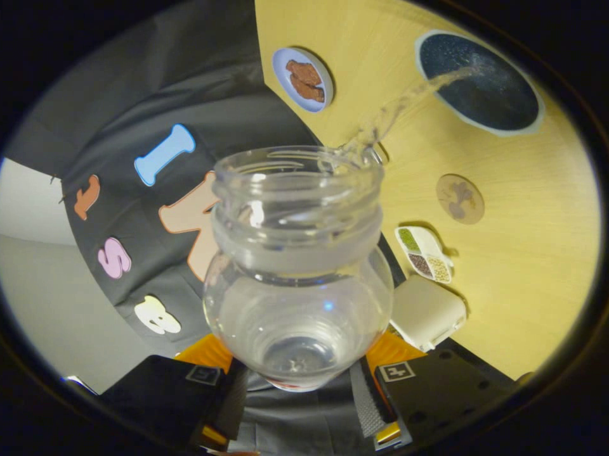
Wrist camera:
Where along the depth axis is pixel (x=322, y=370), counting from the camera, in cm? 6.5 cm
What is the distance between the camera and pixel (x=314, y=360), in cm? 6.6 cm
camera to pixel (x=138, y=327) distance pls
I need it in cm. 69.3 cm
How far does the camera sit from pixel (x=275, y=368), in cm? 6.5 cm
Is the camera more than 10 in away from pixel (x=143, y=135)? yep
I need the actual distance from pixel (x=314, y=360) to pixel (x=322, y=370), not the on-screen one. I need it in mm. 8 mm
